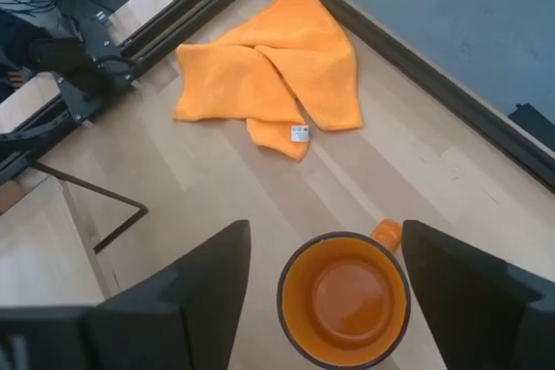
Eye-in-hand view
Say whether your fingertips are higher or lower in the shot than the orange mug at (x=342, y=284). higher
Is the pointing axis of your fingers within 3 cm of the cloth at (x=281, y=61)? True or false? false
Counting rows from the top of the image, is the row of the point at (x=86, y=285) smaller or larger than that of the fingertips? larger
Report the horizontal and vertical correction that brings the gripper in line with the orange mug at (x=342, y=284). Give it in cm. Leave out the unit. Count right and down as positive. (4.2, 17.2)
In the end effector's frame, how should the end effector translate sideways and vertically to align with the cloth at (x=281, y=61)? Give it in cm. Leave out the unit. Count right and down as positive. (-2.9, -5.3)
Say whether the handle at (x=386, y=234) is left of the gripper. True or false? false
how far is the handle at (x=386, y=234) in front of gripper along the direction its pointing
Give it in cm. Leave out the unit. 17.6
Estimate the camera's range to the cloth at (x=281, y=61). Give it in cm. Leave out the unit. 45.8
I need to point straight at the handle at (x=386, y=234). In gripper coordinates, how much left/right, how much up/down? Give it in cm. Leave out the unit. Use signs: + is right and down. (7.5, 9.6)
